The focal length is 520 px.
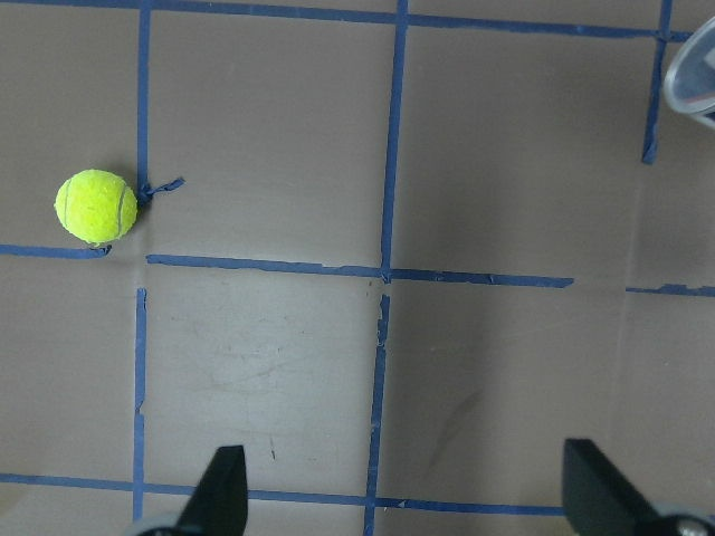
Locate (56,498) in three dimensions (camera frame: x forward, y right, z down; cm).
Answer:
(53.7, -32.0, 24.2)

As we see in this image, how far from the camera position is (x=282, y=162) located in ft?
1.629

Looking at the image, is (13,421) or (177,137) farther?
(13,421)

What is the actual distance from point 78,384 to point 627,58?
0.623 m

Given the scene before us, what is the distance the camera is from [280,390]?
52.3 centimetres

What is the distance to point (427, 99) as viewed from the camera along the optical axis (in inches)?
19.27

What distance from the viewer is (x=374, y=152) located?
0.495 meters

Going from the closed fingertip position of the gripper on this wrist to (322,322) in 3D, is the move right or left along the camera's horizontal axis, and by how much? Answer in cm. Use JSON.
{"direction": "left", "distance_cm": 5.2}

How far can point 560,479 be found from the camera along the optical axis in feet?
1.745

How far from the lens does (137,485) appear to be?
53.5cm

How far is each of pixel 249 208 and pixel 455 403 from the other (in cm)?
28.3

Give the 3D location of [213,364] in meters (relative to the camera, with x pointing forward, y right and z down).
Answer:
(0.520, -0.149, 0.098)

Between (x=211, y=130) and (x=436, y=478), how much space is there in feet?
1.359

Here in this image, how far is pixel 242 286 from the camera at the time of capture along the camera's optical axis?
1.675 ft

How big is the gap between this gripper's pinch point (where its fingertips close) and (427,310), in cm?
35.6

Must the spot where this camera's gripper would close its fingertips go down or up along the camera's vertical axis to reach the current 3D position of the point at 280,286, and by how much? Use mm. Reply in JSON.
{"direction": "up", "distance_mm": 39}

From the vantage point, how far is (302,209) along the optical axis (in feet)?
1.646

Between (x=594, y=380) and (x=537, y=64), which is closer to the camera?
(x=537, y=64)

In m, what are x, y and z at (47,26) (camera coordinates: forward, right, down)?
(0.482, -0.296, -0.226)

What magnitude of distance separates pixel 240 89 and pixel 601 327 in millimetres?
421

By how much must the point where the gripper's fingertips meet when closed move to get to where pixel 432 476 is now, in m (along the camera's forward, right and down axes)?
(0.372, 0.061, 0.157)

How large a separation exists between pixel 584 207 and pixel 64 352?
0.535 m

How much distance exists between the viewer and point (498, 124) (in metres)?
0.492

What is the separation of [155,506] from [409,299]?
1.120 ft

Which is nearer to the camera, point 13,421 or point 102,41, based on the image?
point 102,41
